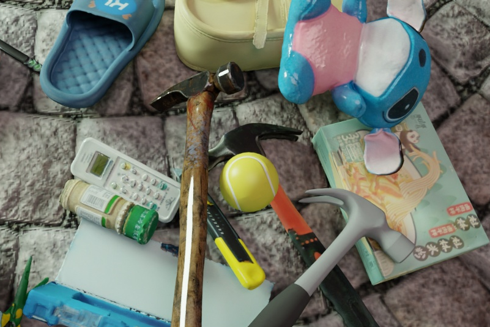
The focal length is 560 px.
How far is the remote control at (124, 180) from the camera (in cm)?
65.4
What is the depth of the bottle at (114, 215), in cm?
63.2
